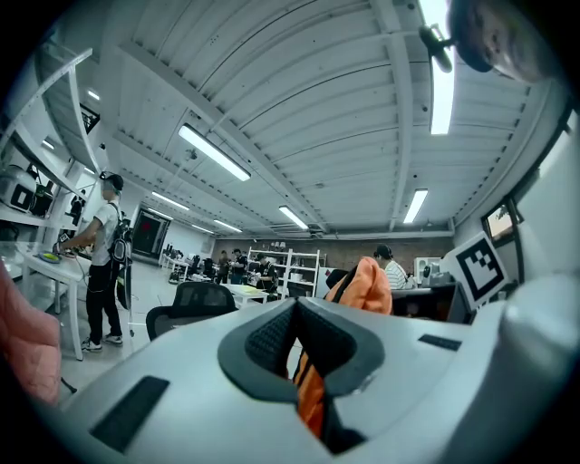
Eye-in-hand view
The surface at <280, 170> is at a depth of 2.321 meters.
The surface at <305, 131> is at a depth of 1.536 meters.
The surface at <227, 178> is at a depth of 2.732 meters.
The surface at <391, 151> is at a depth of 1.493 meters.
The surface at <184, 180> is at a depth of 2.544 meters.
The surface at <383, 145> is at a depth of 1.442 meters.
